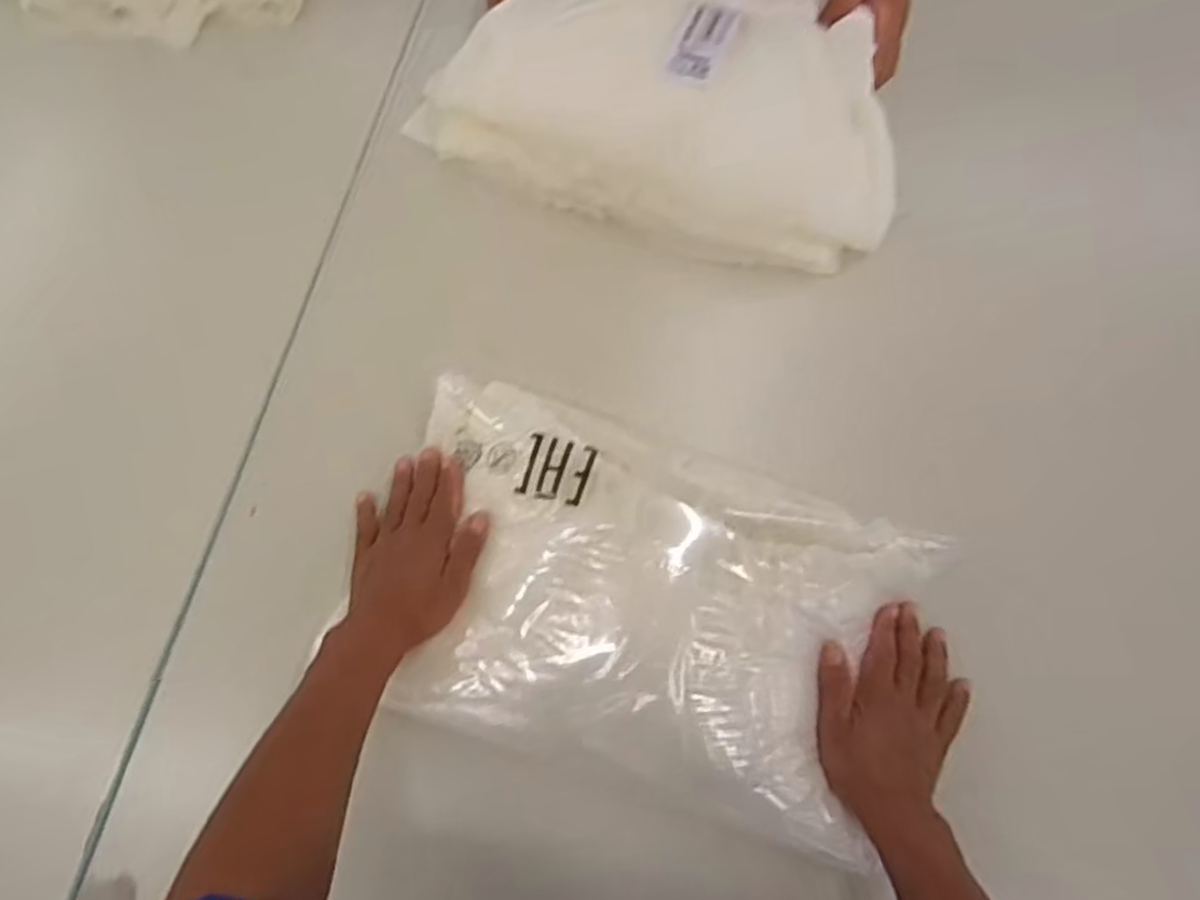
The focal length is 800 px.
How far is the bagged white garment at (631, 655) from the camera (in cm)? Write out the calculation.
Endpoints: (425, 423), (917, 596)
True size ≈ 39.0 cm
Size in pixels = √((917 - 425)² + (596 - 423)²) = 522 px
Distance from the camera = focal length × true size / size in pixels = 800 × 39.0 / 522 = 59.8 cm
